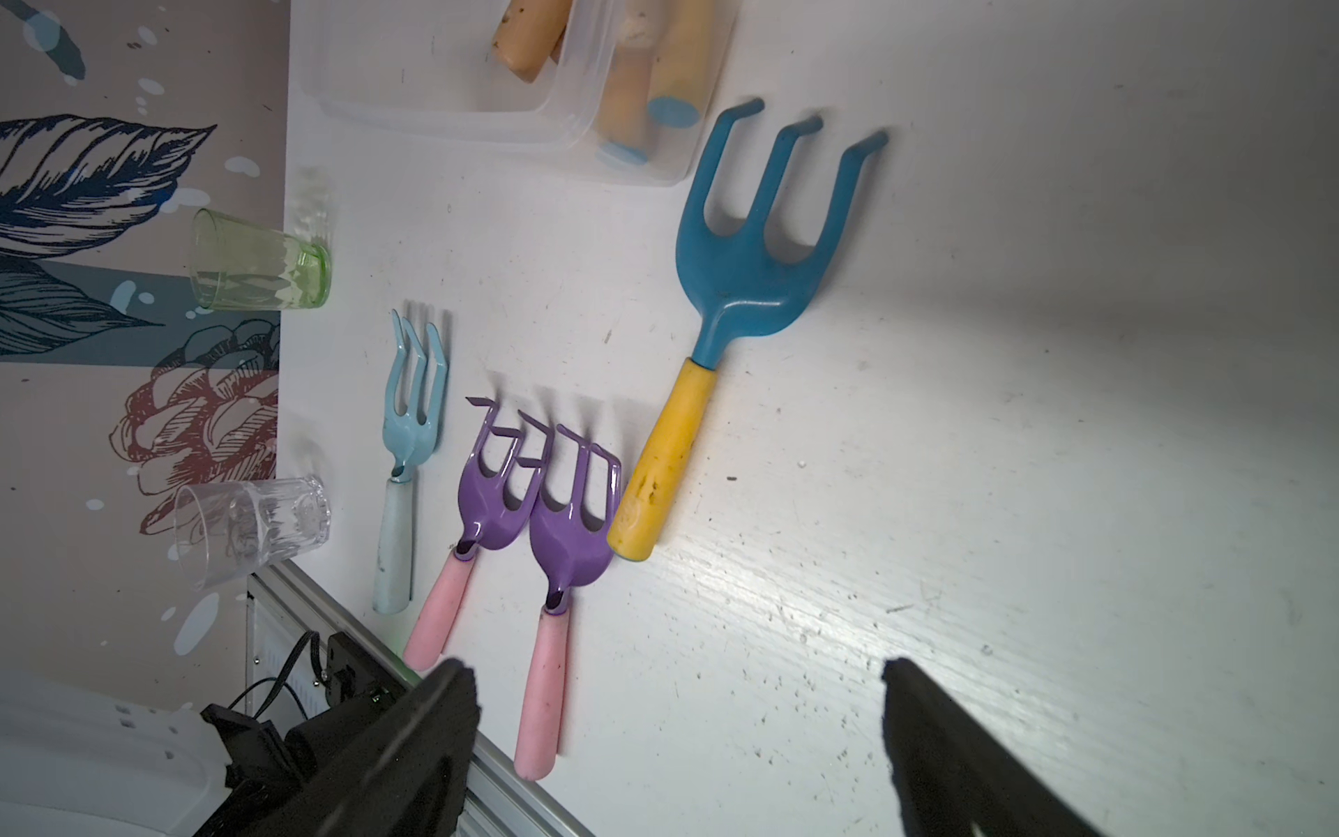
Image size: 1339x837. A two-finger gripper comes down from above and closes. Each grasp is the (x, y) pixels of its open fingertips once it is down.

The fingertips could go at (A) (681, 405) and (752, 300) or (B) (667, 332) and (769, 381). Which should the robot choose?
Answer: B

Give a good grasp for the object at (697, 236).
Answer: [[683, 340], [758, 369]]

